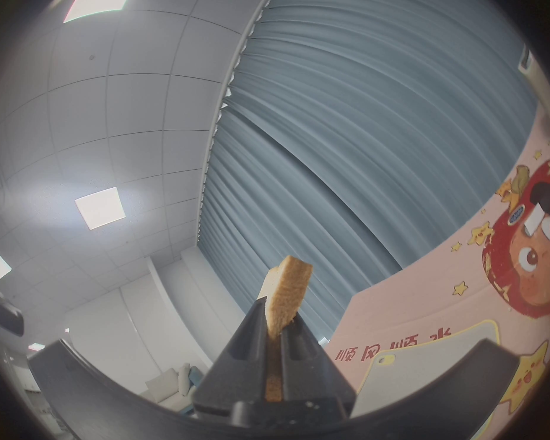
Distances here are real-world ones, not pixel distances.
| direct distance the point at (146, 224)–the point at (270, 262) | 204 centimetres |
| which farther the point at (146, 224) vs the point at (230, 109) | The point at (146, 224) |
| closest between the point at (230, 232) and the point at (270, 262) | The point at (270, 262) |
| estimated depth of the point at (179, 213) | 237 centimetres |
